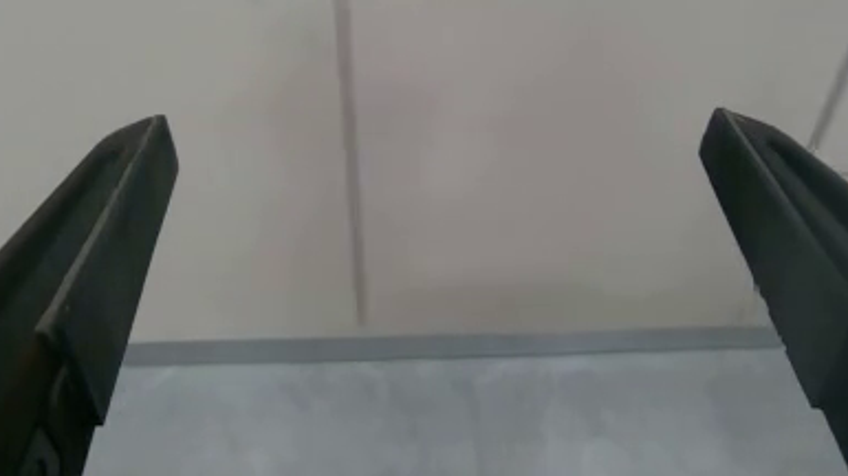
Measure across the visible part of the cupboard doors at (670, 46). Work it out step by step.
Physical size ~ 39.4 cm
Edges: (355, 46), (844, 46)
Size in pixels = 844 - 355 = 489 px
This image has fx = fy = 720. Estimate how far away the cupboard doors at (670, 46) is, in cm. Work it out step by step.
Depth = focal length * physical size / size in pixels = 720 * 39.4 / 489 = 58.0 cm
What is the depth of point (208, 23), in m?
0.543
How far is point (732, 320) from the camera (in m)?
0.786
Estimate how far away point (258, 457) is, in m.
0.788
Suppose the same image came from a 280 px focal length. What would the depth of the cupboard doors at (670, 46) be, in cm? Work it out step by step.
Depth = focal length * physical size / size in pixels = 280 * 39.4 / 489 = 22.6 cm
